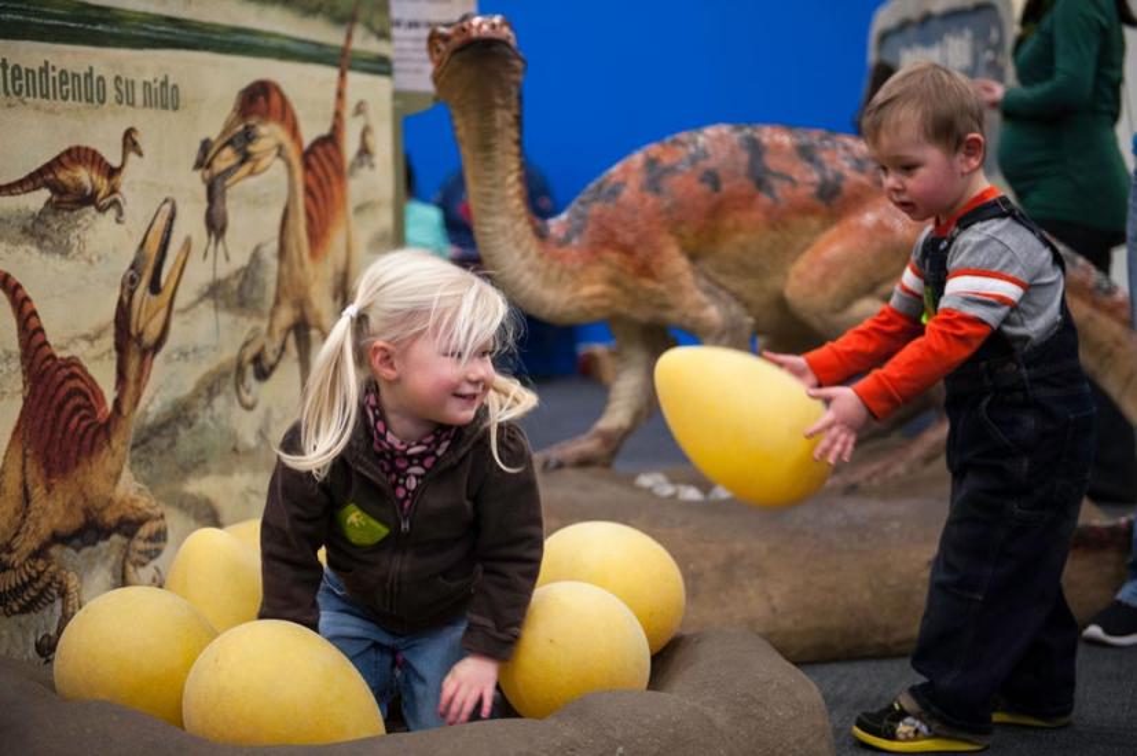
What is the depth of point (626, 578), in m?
2.100
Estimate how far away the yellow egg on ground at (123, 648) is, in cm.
183.1
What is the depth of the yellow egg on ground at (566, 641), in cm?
186.4
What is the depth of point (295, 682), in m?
1.684
